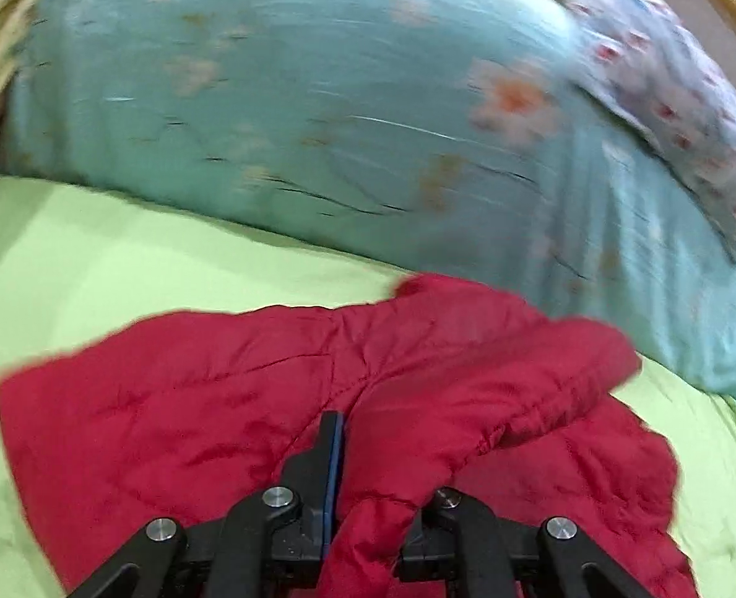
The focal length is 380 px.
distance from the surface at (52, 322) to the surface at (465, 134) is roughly 40 cm
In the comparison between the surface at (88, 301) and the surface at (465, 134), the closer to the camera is the surface at (88, 301).
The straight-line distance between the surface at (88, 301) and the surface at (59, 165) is 22 cm.
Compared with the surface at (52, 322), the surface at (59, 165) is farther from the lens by 9 cm.
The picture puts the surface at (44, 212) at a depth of 30 cm.
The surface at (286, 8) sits 26 cm from the camera.
